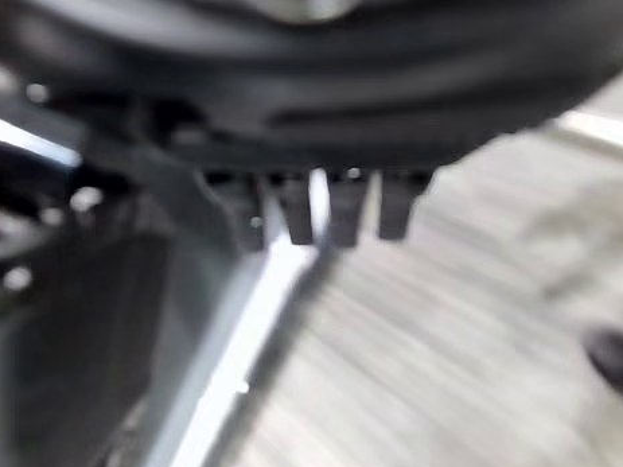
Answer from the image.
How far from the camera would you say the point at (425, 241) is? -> 70.6 cm.
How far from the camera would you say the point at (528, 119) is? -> 6.3 cm.
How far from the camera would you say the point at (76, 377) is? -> 24.1 cm.
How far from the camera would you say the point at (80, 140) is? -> 21.5 cm.
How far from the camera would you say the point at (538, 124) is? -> 6.5 cm.
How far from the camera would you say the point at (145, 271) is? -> 26.2 cm.
